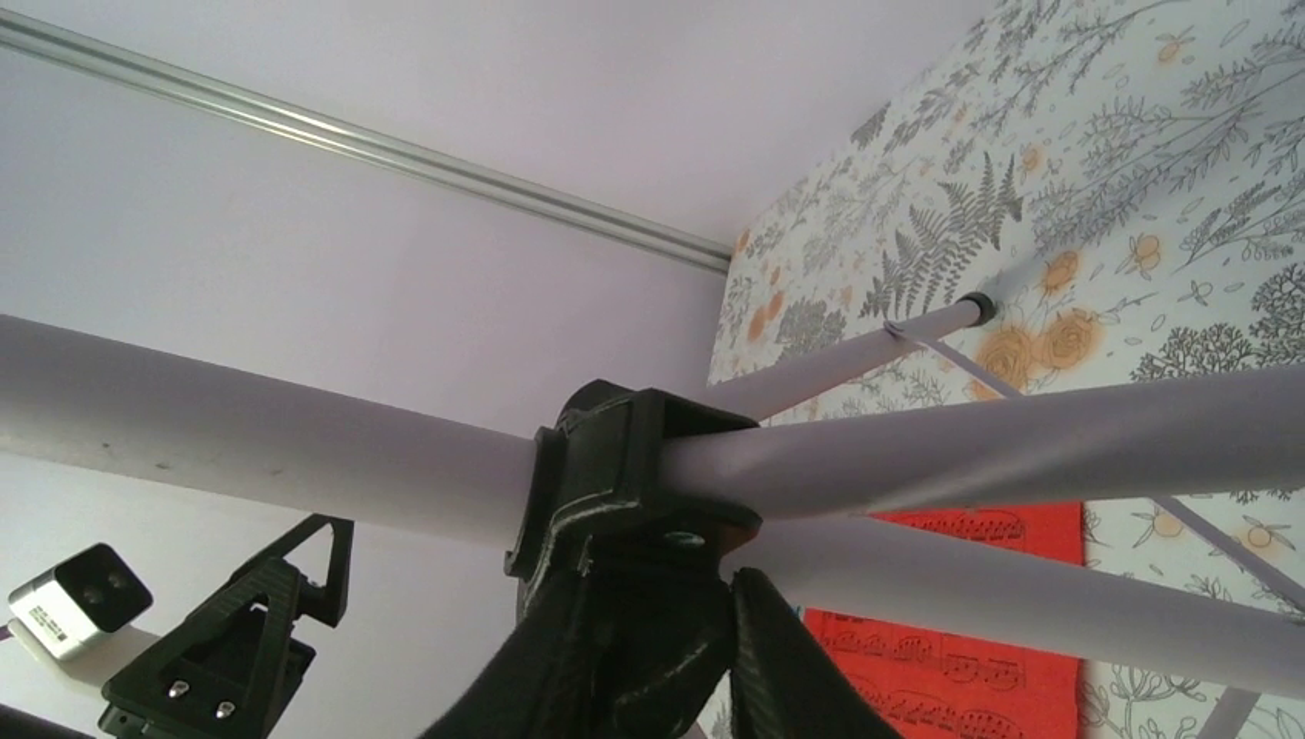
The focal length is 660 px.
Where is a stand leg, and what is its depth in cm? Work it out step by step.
Pixel: (1176, 438)
Edges: (981, 403), (993, 504)
Size in pixels = sqrt((993 - 981)^2 + (504 - 403)^2) = 102 px
Actual size ≈ 1.2 cm
Distance from the camera = focal length * actual size / size in pixels = 660 * 1.2 / 102 = 7.8 cm
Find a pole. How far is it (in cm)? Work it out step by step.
Pixel: (120, 408)
Edges: (243, 496), (270, 379)
Size in pixels = sqrt((270 - 243)^2 + (496 - 379)^2) = 120 px
Actual size ≈ 1.7 cm
Distance from the camera = focal length * actual size / size in pixels = 660 * 1.7 / 120 = 9.3 cm
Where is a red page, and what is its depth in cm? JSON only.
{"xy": [953, 685], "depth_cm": 32.5}
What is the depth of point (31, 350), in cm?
8.8
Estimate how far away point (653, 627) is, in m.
0.092
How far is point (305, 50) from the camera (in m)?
0.650
